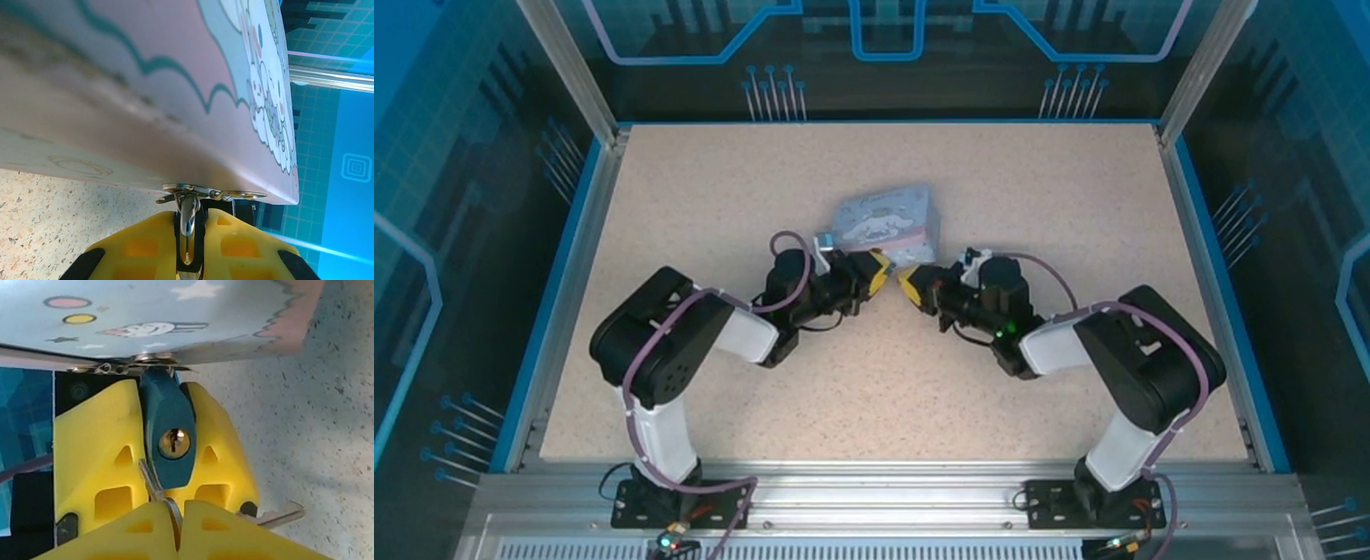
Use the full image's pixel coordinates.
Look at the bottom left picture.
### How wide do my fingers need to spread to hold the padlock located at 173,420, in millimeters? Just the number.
13

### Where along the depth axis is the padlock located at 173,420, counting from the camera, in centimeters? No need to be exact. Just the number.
11

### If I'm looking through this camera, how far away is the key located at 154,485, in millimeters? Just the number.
115

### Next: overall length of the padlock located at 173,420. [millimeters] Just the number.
32

